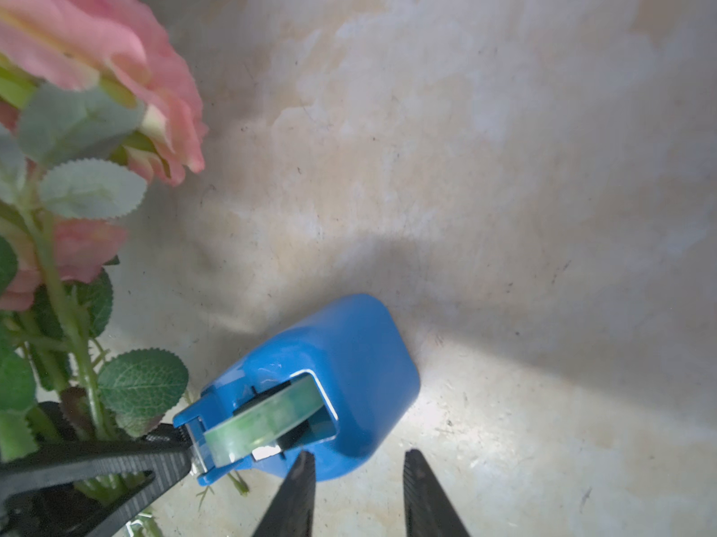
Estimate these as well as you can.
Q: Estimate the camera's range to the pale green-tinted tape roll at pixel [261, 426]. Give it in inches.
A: 4.0 inches
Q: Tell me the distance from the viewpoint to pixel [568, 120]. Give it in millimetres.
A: 103 millimetres
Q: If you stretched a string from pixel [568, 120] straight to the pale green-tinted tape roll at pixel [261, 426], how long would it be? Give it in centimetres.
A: 14.2 centimetres
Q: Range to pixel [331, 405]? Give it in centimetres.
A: 10.2 centimetres
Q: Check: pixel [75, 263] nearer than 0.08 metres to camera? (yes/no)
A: no
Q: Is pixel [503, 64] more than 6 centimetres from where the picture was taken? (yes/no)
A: yes
